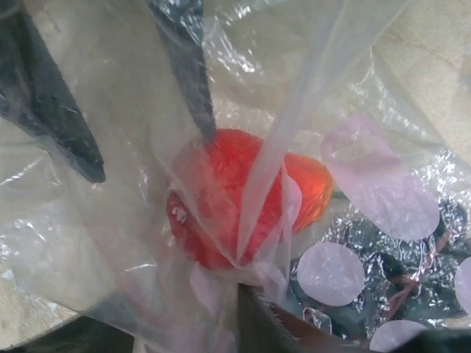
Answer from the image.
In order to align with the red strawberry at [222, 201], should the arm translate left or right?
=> right
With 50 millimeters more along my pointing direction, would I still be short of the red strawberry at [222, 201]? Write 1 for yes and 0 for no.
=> 0
